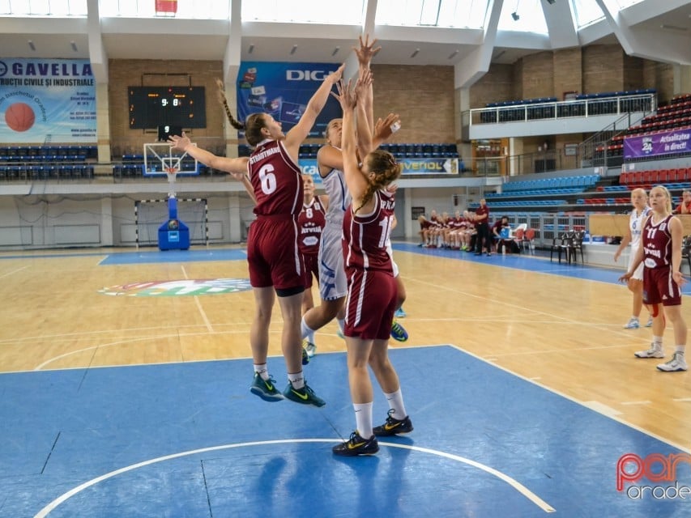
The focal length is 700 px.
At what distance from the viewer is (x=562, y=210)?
25010 mm

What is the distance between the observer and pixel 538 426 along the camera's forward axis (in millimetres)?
4592

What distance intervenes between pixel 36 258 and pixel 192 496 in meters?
23.3

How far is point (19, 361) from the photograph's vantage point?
713 centimetres

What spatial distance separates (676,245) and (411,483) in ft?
12.3

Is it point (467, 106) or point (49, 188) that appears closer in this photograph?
point (49, 188)

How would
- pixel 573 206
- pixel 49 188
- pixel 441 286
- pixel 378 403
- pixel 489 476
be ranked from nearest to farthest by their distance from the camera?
1. pixel 489 476
2. pixel 378 403
3. pixel 441 286
4. pixel 573 206
5. pixel 49 188

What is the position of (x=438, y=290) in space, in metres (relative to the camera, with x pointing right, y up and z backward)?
(1.69, -0.58, -12.69)

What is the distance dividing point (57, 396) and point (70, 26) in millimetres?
25314

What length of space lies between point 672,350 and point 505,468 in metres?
3.98

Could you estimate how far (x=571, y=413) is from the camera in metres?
4.85

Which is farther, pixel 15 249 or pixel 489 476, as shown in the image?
pixel 15 249

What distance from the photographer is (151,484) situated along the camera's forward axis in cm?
375

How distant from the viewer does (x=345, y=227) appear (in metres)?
4.37

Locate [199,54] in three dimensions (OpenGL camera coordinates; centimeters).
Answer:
(-640, 899, -3107)

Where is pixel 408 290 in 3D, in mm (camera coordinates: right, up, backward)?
(1158, -571, -12859)

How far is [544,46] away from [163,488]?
31.2 m

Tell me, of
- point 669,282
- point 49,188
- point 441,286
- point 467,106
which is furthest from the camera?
point 467,106

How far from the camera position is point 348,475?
382cm

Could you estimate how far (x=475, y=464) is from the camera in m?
3.94

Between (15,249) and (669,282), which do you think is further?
(15,249)

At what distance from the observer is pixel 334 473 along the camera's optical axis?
386 centimetres

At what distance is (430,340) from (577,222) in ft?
43.9
